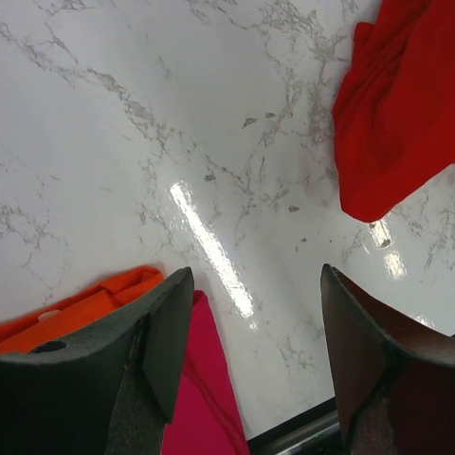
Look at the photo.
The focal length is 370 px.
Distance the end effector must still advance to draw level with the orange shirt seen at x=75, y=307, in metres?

~0.080 metres.

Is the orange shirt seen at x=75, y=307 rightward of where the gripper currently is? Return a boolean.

False

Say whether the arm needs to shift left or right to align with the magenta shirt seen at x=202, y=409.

Left.

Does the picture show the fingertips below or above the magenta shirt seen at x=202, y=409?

Above.

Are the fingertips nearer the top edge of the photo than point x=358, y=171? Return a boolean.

False.

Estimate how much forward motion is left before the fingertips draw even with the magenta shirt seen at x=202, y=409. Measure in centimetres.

~0.7 centimetres.

